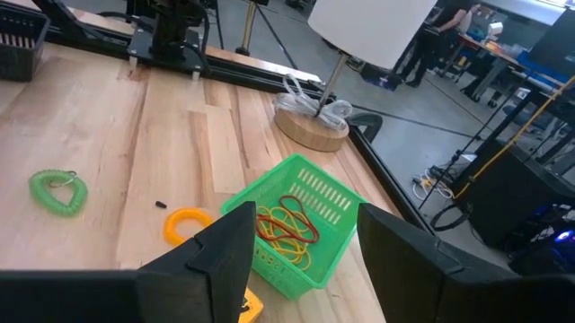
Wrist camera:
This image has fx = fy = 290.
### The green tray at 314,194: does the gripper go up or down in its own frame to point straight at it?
down

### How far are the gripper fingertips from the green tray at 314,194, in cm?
27.0

